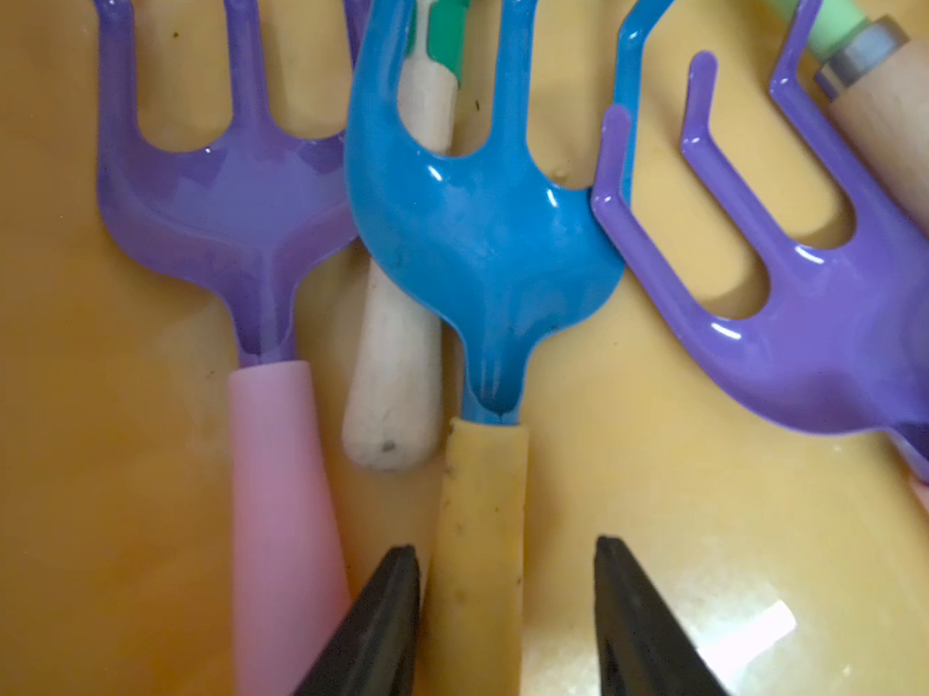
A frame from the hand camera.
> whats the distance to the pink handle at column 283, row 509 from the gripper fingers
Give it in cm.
4.7 cm
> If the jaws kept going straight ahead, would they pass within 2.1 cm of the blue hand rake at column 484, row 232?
nope
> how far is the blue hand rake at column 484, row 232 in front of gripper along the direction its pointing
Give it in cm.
3.9 cm
